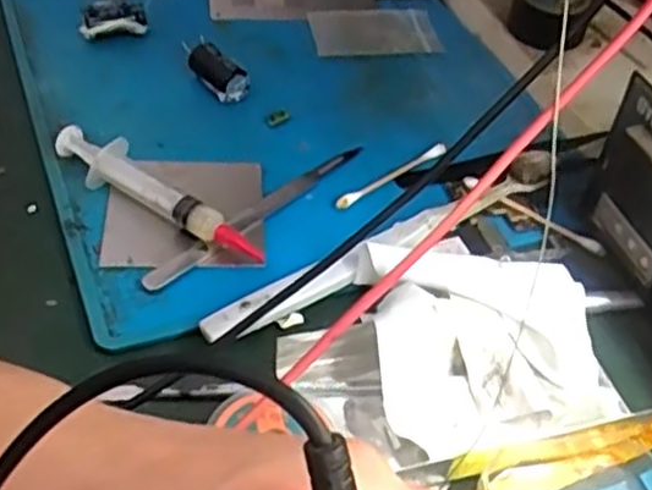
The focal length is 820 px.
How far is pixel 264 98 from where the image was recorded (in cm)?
41.9

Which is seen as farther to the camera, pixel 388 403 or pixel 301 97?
pixel 301 97

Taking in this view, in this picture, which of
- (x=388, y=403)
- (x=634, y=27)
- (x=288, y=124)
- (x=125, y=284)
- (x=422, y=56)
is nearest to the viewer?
(x=634, y=27)

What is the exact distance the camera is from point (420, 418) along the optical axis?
0.290 meters

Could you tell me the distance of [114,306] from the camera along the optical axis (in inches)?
12.68

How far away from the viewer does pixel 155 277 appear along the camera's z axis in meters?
0.331

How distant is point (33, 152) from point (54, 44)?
0.090 m

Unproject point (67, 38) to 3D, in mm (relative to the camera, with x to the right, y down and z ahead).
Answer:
(-139, -111, 446)

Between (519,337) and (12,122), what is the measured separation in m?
0.256

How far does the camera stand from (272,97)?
0.421 m

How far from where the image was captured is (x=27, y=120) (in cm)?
39.5

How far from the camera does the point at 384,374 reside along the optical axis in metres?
0.294

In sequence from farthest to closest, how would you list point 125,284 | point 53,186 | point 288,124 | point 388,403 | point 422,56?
point 422,56, point 288,124, point 53,186, point 125,284, point 388,403

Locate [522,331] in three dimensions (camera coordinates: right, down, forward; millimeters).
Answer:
(75, 33, 309)

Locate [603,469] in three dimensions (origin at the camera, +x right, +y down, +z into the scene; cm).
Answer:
(9.8, 7.9, 28.4)

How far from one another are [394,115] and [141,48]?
5.59 inches

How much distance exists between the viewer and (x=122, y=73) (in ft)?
1.414

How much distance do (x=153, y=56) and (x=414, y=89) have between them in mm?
140

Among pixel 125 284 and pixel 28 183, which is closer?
pixel 125 284

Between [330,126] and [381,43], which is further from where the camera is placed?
[381,43]

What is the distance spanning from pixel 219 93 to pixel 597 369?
0.223 metres

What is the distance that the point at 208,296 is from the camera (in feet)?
1.052

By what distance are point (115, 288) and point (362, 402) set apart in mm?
109
